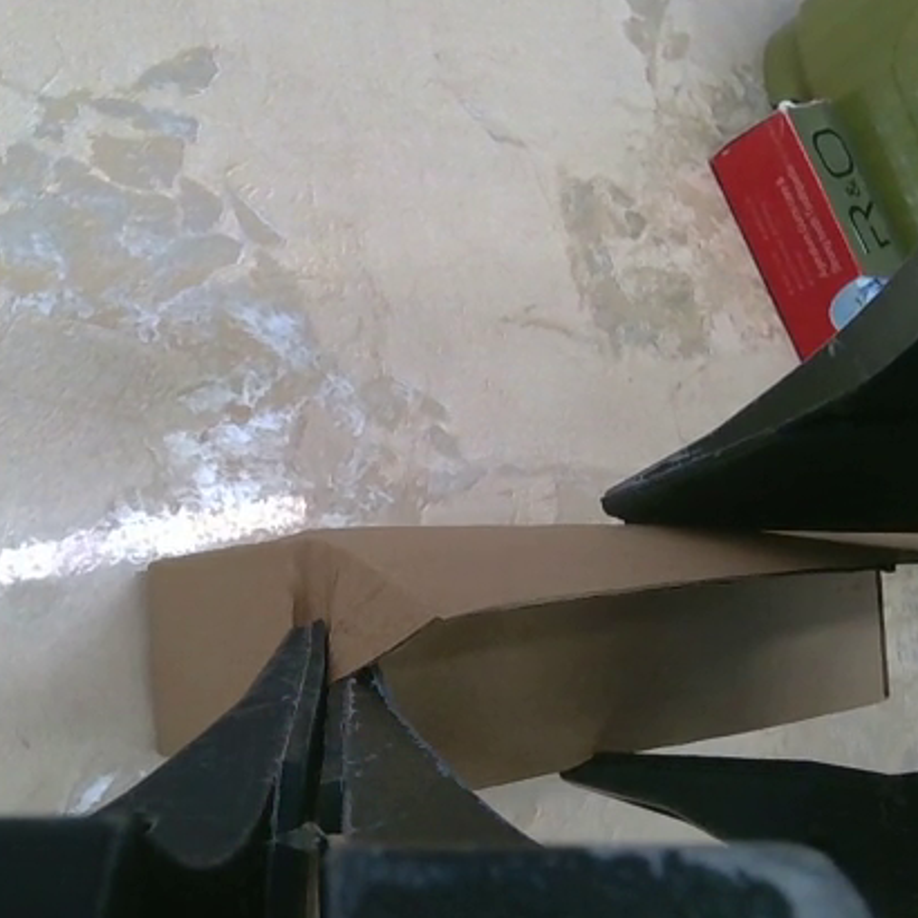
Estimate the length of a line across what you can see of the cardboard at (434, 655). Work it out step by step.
Real span ≈ 19.9 cm
Opposite edges: (150, 661), (882, 648)
Span in pixels = √((882 − 150)² + (661 − 648)²) = 732 px
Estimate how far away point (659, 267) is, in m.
0.378
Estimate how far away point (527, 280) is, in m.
0.335
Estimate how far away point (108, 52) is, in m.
0.267
